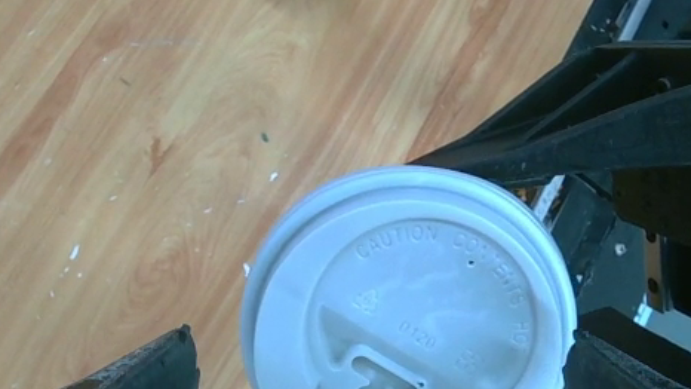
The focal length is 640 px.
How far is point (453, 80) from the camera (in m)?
0.46
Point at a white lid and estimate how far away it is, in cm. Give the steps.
Pixel: (408, 314)
Edges: (242, 328), (574, 328)
Span in the image = 574 - 242 = 332 px
Real span: about 8.5 cm
Distance from the camera = focal length * real span / span in the image = 640 * 8.5 / 332 = 16.4 cm
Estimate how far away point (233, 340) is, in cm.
39.7
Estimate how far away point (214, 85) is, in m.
0.40
